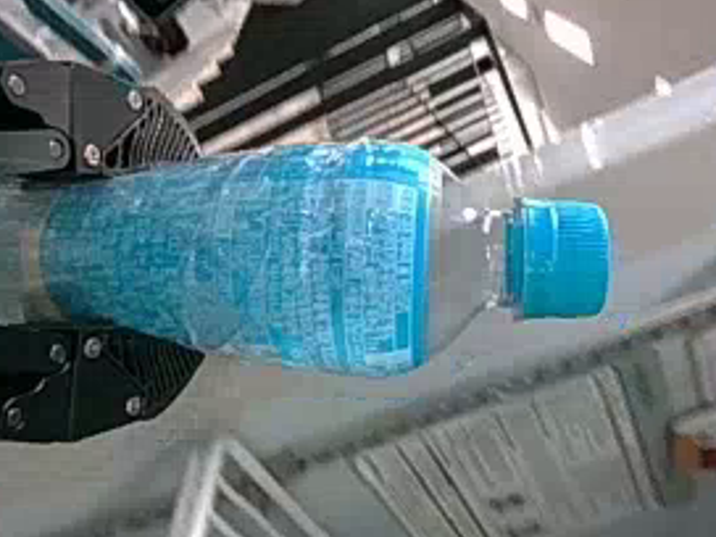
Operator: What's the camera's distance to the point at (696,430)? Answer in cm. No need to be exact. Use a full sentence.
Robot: The distance from the camera to the point at (696,430) is 29 cm.
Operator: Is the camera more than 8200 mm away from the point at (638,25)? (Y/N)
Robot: N
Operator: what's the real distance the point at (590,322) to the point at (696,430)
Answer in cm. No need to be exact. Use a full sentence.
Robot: Between the point at (590,322) and the point at (696,430), the distance is 10 cm.
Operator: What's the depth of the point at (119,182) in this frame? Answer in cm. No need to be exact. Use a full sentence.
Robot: From the lens, the point at (119,182) is about 14 cm away.
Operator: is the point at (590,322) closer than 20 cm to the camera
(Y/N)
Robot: N
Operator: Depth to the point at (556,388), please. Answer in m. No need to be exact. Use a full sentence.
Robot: In this image, the depth of the point at (556,388) is roughly 0.27 m.
